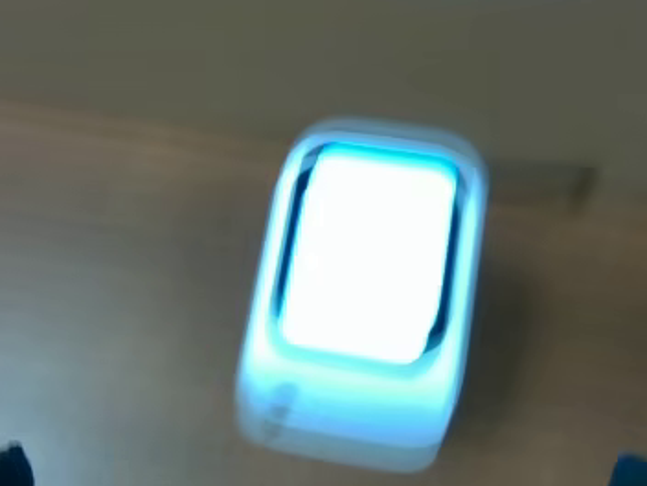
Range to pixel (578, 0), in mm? Around 269 millimeters.
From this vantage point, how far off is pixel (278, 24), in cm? Around 31.4 centimeters.
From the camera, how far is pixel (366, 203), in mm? Around 255 millimeters.
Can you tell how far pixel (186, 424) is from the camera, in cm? Around 28.7 centimeters.
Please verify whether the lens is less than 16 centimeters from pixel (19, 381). Nope.
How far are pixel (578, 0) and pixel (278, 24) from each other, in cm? Around 14.5 centimeters.
